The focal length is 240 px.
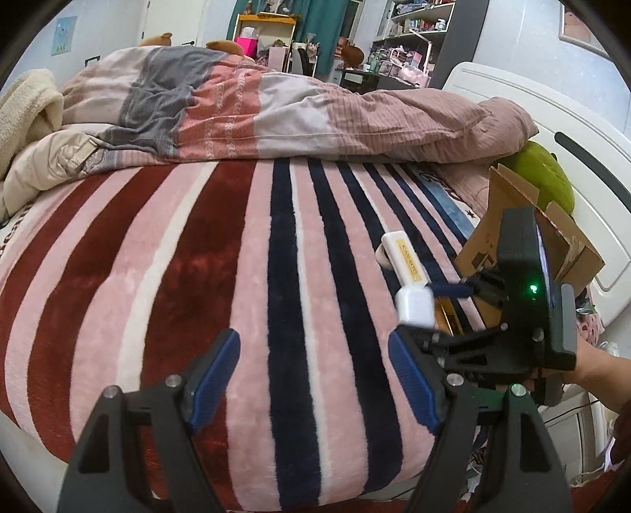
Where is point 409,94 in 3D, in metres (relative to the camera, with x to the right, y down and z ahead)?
(0.249, -0.455, 0.486)

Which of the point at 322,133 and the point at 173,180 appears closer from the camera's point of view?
the point at 173,180

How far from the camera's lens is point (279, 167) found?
0.429 m

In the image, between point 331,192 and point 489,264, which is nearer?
point 489,264

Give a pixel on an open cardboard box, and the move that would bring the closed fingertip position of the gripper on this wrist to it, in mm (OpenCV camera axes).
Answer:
[483, 235], offset (235, -78, 146)

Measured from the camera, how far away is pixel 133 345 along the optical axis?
15.0cm

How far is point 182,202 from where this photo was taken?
29.2 centimetres

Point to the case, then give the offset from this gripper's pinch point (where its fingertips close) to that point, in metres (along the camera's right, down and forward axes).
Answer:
(414,306), offset (0.105, 0.007, 0.108)

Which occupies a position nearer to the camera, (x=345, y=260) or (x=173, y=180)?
(x=345, y=260)

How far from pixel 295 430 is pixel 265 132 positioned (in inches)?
18.32

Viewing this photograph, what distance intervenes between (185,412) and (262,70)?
0.737 m

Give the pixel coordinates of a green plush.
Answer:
(548, 174)

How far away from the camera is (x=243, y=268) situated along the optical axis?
23.9cm

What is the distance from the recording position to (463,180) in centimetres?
54.9

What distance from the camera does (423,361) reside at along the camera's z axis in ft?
0.295

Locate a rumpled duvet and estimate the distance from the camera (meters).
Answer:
[276,107], 0.407 meters

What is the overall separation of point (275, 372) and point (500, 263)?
0.174 meters

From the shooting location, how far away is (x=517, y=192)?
187mm

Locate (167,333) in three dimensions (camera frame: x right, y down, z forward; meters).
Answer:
(-0.122, 0.055, 0.168)

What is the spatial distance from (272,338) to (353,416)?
9.3 centimetres

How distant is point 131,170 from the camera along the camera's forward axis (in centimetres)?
32.3
